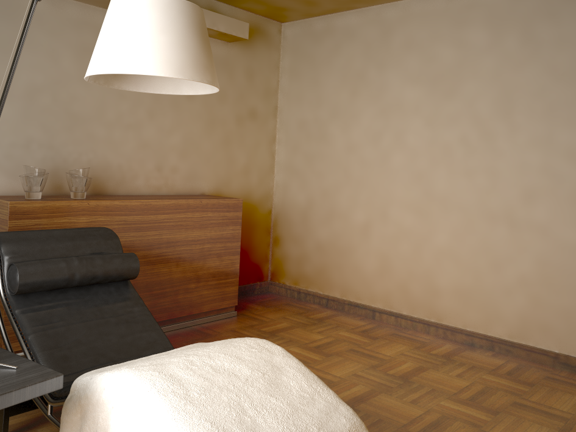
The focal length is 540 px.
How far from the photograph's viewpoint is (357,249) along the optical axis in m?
4.36

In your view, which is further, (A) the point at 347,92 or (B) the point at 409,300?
(A) the point at 347,92

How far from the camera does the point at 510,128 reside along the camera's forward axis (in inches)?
138

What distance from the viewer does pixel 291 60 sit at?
477 centimetres

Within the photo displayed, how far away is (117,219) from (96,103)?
2.82 ft

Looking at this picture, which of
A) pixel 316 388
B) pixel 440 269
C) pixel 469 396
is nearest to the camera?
pixel 316 388

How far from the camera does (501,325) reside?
360 cm

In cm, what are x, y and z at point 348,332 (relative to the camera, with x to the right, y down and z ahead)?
(44, 83, 391)

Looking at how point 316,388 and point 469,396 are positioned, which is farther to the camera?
point 469,396

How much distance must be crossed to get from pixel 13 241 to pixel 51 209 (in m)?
0.69

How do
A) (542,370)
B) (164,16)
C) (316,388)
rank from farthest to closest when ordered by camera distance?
(542,370), (316,388), (164,16)

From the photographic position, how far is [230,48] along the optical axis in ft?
14.5

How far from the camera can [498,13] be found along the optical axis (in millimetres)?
3511

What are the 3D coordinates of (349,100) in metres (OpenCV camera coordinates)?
(0.51, -0.95, 4.36)

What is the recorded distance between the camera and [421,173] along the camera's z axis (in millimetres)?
3949

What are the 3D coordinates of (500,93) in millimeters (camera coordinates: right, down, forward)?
(1421, -817, 3527)

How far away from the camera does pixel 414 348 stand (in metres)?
3.62

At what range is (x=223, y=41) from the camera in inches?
171

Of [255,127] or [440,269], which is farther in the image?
[255,127]

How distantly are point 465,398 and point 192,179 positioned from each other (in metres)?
2.51

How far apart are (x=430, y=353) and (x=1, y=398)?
270 cm

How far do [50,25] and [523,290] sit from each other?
3.46 metres

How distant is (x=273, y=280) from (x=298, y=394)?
10.7 feet
